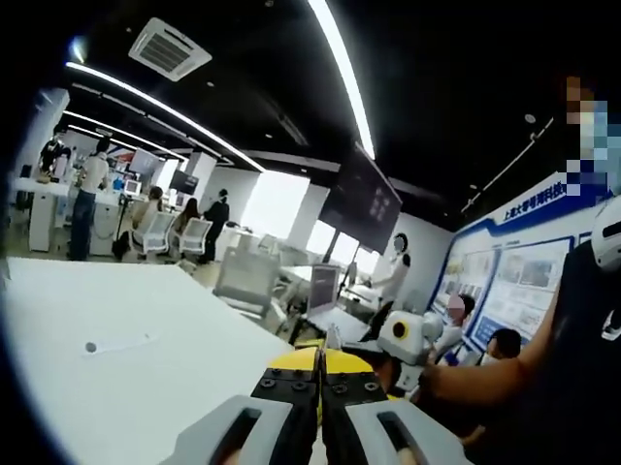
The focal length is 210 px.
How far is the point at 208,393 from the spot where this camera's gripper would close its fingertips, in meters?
0.47

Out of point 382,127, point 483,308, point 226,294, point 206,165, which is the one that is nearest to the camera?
point 226,294

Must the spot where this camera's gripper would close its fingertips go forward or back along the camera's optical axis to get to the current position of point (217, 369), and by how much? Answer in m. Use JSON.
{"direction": "forward", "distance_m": 0.346}

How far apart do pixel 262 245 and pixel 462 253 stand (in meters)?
4.01

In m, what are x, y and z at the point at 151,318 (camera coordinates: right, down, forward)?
(-0.583, 0.226, 0.504)

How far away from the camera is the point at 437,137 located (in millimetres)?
1976

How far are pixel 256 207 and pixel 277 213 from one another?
69.2 cm

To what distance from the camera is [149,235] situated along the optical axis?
1805 mm

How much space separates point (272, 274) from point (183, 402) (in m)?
1.33

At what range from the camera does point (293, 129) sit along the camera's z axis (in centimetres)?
308.2

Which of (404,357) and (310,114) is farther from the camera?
(310,114)

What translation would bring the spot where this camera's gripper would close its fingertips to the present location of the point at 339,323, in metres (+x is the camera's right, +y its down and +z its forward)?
(0.091, 0.290, 0.830)

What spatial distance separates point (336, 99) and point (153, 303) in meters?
2.74

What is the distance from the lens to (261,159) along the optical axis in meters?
4.85

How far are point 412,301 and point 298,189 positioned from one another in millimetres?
3928

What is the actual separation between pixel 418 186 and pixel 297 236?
3.09 meters

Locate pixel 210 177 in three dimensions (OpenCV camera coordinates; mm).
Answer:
(-3446, -2340, 5428)

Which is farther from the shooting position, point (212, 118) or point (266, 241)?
point (266, 241)

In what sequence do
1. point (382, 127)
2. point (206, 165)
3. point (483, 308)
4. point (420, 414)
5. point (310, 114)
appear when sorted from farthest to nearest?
1. point (206, 165)
2. point (310, 114)
3. point (382, 127)
4. point (483, 308)
5. point (420, 414)

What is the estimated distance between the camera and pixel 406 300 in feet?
13.17

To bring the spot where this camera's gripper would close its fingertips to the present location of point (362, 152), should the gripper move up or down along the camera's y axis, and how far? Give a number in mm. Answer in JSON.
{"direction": "up", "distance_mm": 453}

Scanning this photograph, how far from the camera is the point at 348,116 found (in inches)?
94.53

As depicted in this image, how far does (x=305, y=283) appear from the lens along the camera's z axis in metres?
2.18

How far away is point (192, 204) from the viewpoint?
264.7cm

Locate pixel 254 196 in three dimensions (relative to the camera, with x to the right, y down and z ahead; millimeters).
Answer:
(-1865, -1600, 5449)

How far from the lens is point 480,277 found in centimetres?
198.7

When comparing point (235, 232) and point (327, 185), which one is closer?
point (235, 232)
